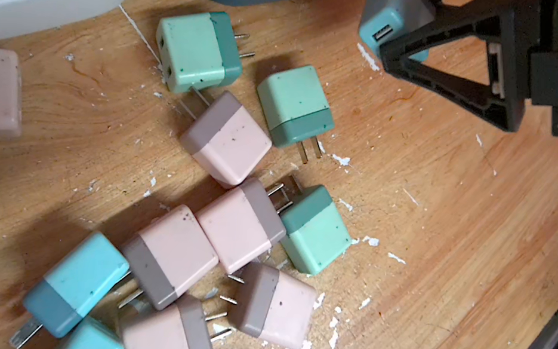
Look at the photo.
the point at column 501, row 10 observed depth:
182 millimeters
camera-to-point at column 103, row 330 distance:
193 millimeters
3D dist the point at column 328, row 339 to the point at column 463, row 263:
151 millimeters
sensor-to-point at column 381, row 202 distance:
331 millimeters
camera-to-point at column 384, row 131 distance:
343 millimeters
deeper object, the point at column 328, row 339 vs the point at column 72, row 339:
the point at column 328, row 339
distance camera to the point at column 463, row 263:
364 millimeters
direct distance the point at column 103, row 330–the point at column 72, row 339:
14 millimeters
